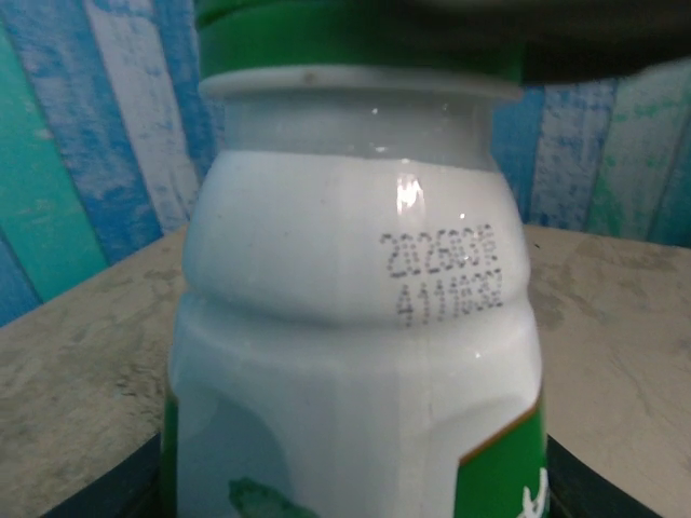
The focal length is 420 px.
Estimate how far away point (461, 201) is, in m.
0.061
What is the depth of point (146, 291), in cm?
51.1
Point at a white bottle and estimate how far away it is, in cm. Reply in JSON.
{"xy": [356, 367], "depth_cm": 5.4}
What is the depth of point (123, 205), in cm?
59.1
